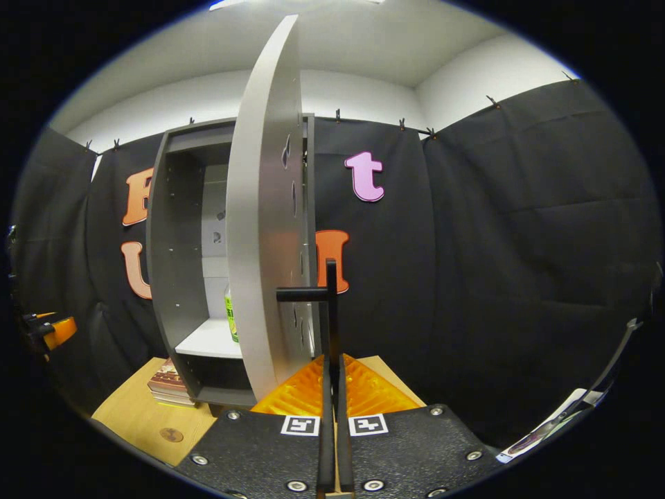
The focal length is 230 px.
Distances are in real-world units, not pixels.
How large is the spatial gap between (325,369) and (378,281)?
1015 mm

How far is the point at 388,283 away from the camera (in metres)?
1.096

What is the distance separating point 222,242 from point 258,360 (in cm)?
72.8

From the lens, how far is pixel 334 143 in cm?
107.7

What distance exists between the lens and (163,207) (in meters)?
0.447

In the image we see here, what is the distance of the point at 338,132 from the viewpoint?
1087mm

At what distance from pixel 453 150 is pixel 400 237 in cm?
66.4

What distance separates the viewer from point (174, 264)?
510 millimetres

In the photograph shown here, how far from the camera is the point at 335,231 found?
104.3 centimetres

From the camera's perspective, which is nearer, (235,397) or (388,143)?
(235,397)

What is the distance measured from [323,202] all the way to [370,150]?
17.90 inches

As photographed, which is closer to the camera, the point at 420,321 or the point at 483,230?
the point at 483,230

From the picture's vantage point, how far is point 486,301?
812mm

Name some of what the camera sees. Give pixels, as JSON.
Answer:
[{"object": "thin black handle bar", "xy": [330, 305]}]

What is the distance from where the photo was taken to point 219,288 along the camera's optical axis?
2.369 feet

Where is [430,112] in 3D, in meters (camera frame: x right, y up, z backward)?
(0.994, 1.586, -1.684)

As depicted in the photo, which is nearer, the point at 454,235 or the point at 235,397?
the point at 235,397

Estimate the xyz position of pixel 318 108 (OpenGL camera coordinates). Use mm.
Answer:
(-118, 1358, -1523)
